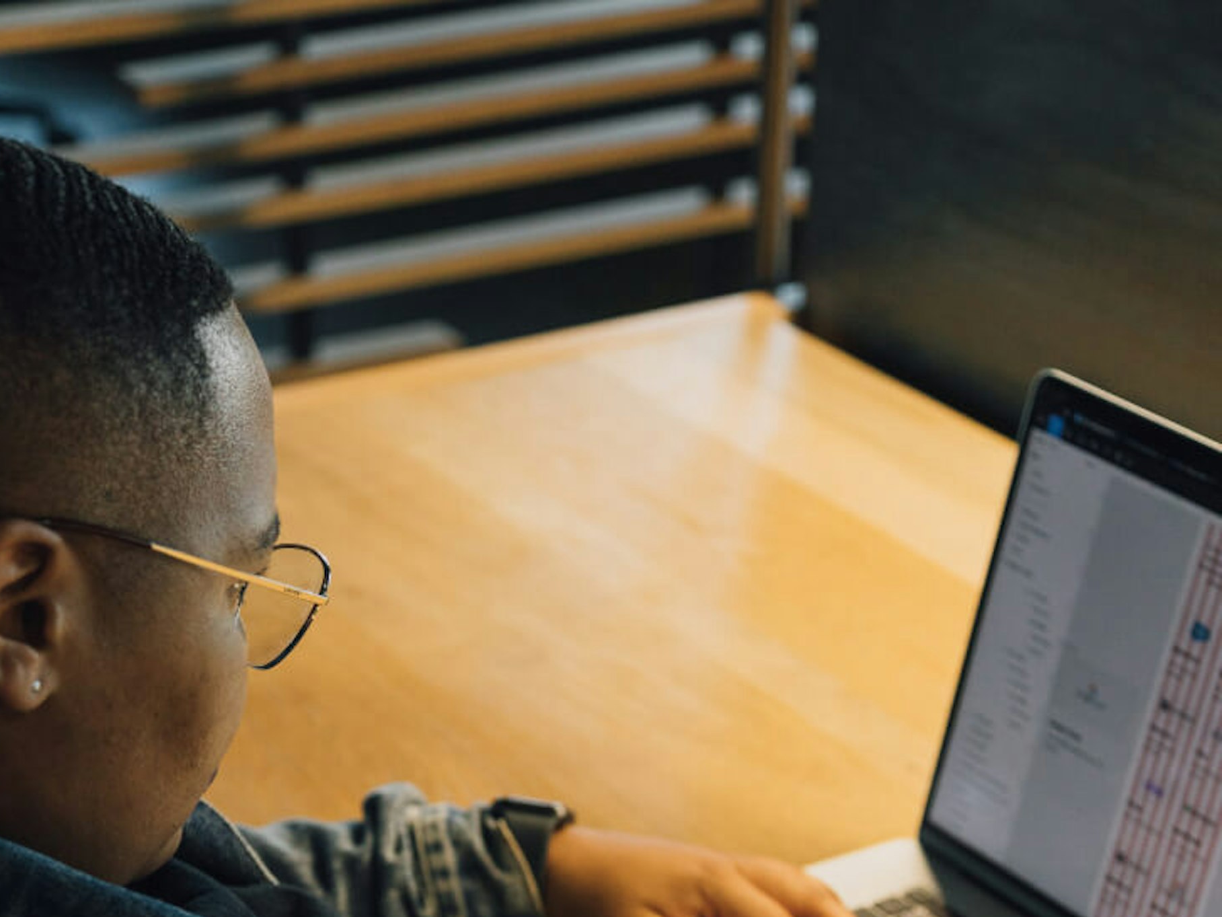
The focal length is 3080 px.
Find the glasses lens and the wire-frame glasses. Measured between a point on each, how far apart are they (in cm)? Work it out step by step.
Glasses lens: at (279, 606), depth ≈ 102.2 cm
Wire-frame glasses: at (261, 593), depth ≈ 99.9 cm
Difference across the image ≈ 0.5 cm
Depth difference = 102.2 − 99.9 = 2.3 cm
Total distance = √(difference across the image² + depth difference²) = √(0.5² + 2.3²) = 2.4 cm
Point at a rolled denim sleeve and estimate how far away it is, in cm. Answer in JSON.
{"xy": [412, 876], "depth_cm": 122.7}
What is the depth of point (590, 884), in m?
1.222
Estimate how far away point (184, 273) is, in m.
0.931
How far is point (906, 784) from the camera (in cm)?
135.2
